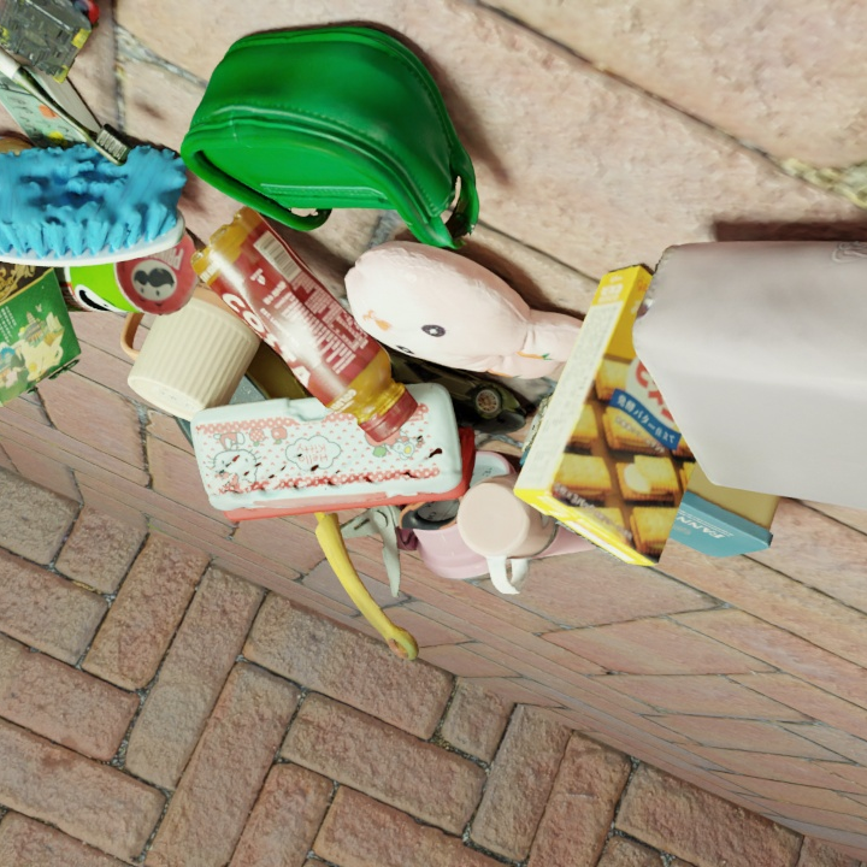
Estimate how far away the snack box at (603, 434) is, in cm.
59.9
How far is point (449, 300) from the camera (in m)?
0.661
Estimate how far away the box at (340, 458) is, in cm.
82.5
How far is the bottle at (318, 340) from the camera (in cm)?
73.3
